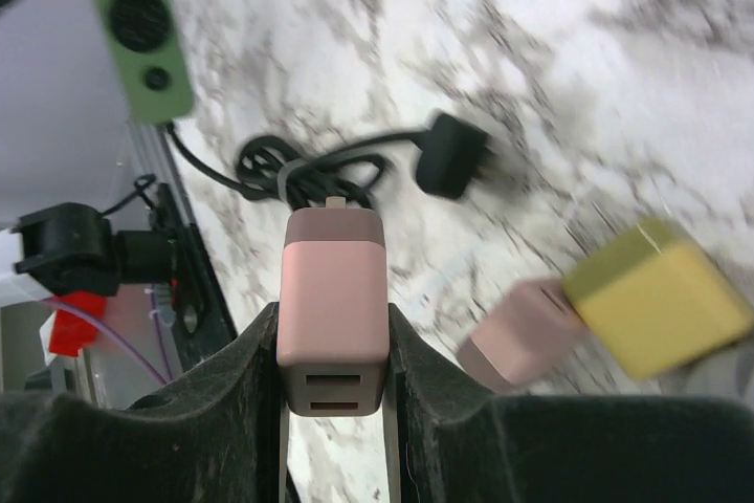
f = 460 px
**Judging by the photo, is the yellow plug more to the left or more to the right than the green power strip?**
right

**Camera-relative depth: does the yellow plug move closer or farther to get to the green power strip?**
farther

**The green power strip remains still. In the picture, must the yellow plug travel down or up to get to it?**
up

